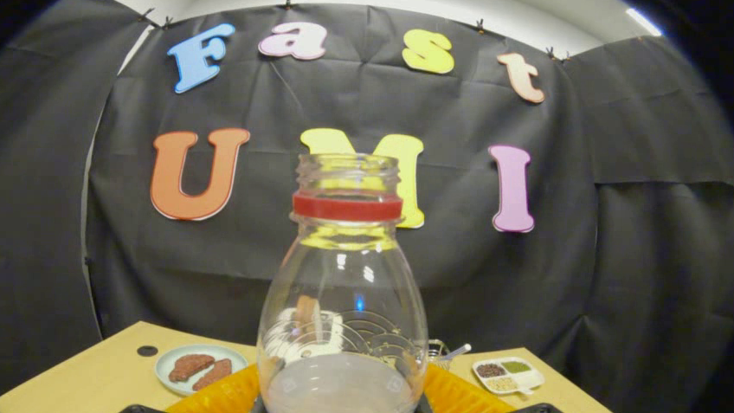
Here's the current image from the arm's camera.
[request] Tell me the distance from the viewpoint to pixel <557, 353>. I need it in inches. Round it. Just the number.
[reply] 29
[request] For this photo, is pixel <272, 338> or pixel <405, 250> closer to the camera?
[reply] pixel <272, 338>
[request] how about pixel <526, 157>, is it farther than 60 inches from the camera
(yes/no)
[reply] No.
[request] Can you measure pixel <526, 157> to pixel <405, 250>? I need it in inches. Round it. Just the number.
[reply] 21
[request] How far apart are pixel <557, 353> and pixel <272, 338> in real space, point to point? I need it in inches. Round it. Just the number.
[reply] 45
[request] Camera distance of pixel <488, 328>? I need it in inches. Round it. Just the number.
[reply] 29
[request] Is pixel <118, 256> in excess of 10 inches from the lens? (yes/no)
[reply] Yes.
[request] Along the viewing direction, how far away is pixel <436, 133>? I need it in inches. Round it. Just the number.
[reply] 32
